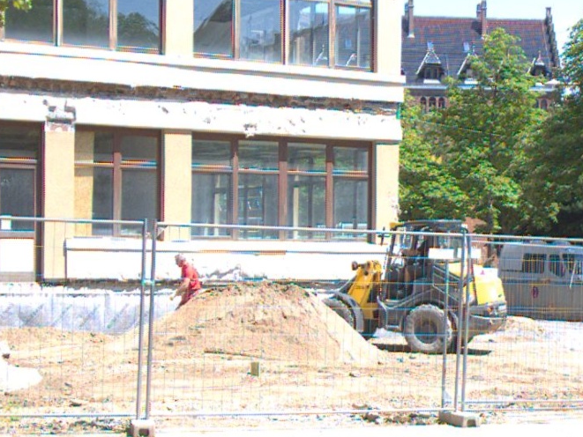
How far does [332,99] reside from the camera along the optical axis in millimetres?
36703

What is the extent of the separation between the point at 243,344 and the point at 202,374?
3.94m

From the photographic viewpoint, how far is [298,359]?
956 inches

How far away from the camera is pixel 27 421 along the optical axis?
15040 millimetres

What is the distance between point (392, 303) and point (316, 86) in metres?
10.1

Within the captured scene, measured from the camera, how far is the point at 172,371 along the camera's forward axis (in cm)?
2137

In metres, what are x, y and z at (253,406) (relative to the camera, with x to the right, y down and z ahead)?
(-0.44, 2.08, 16.49)

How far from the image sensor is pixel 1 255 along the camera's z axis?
1300 inches

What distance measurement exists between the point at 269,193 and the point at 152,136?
8670mm

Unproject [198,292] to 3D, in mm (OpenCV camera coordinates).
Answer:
(-1852, 1421, 28842)

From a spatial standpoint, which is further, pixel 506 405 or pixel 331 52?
pixel 331 52

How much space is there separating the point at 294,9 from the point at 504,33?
1550 centimetres

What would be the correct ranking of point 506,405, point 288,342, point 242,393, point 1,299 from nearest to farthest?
point 506,405, point 242,393, point 288,342, point 1,299

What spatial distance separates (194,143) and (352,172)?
4235mm

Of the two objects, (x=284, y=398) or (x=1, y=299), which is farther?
(x=1, y=299)

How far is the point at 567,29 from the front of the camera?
160 ft

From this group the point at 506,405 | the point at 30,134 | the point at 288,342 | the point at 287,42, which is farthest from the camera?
the point at 30,134

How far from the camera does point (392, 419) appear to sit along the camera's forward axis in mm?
15476

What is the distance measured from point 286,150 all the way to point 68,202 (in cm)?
590

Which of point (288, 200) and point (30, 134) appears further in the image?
point (30, 134)

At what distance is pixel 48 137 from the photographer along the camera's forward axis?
33.3 metres

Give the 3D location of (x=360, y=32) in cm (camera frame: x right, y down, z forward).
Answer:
(188, -486, 3918)

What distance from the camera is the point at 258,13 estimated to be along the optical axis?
42577mm
